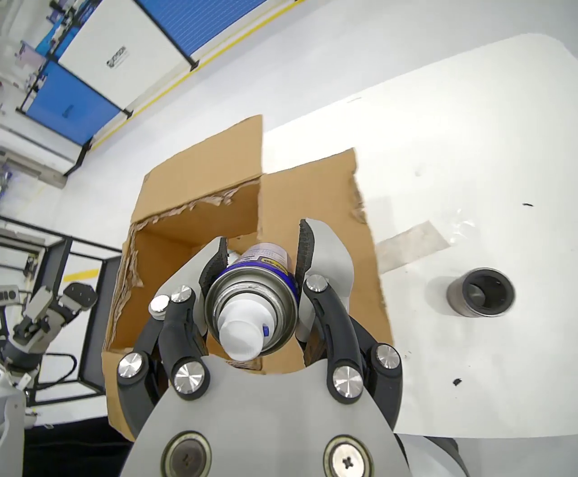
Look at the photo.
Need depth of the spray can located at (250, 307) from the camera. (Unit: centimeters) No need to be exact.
Around 8 centimeters.
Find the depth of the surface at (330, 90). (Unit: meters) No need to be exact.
It's 1.46 meters away.
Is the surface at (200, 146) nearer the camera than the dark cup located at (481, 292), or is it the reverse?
The dark cup located at (481, 292), it seems.
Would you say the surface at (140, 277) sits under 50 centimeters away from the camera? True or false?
True
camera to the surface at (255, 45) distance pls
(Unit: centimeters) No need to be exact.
Looks like 211 centimeters.
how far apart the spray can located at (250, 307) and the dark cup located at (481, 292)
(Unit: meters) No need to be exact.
About 0.31 meters apart.
